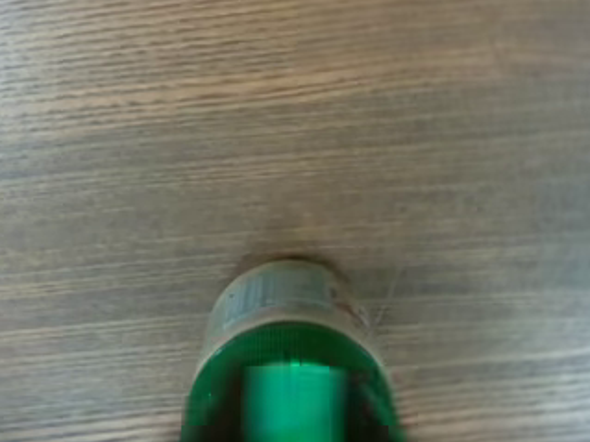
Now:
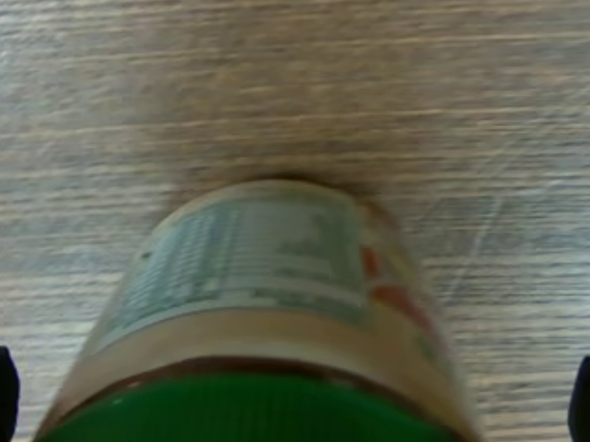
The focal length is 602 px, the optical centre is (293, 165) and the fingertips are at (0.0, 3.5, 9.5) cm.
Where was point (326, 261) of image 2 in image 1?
[314, 291]
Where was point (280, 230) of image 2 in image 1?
[293, 280]
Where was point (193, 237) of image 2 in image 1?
[254, 285]
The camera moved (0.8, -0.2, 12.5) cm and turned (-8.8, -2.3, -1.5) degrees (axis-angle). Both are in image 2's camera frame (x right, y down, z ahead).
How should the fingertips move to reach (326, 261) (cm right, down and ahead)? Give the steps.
In image 1: (314, 291)
Lens distortion: small
With the camera's turn undone = (314, 291) rotated by (8.8, 2.3, 1.5) degrees = (336, 198)
Shift in y = 198 - 261 = -63 px
Pixels from centre = 198 - 165 = 33 px
Depth = (focal length · move down - pixels from centre · move ahead) / shift = (602 · (-0.2) - 33 · 12.5) / (-63) = (-120.4 - 412.5) / (-63) = -532.9 / (-63) = 8.5 cm
Right of the camera = (x - centre x) · depth / focal length = (326 - 293) · 8.5 / 602 = 0.5 cm
Down from the camera = (y - centre y) · depth / focal length = (261 - 165) · 8.5 / 602 = 1.4 cm
Offset = (right, down, depth) - fingertips = (0.5, 1.4, 8.5) - (0.0, 3.5, 9.5) = (0.5, -2.1, -1.0) cm
If I closed now, would that point be between the fingertips? no
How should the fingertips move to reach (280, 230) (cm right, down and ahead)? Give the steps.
In image 1: (293, 280)
Lens distortion: too large to triangulate
Depth ≈ 9.9 cm
Right of the camera = (x - centre x) · depth / focal length = (280 - 293) · 9.9 / 602 = -0.2 cm
Down from the camera = (y - centre y) · depth / focal length = (230 - 165) · 9.9 / 602 = 1.1 cm
Offset = (right, down, depth) - fingertips = (-0.2, 1.1, 9.9) - (0.0, 3.5, 9.5) = (-0.2, -2.4, 0.4) cm
If I closed now, would that point be between the fingertips? no
